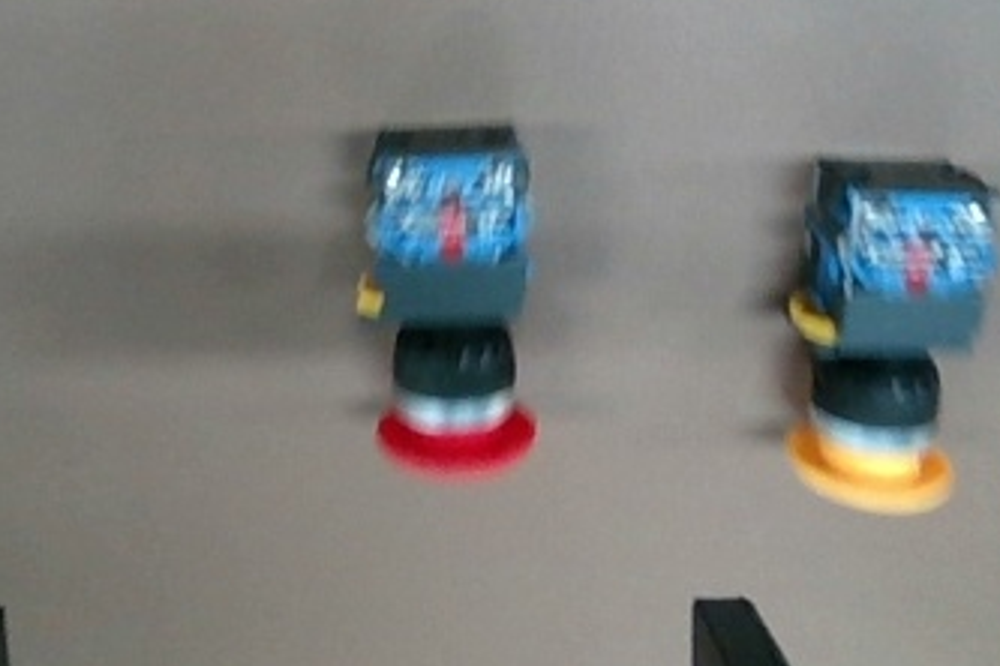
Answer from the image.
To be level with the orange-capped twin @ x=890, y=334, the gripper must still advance 9.8 centimeters.
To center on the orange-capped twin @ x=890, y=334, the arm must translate right.
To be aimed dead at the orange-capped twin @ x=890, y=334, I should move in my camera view up.
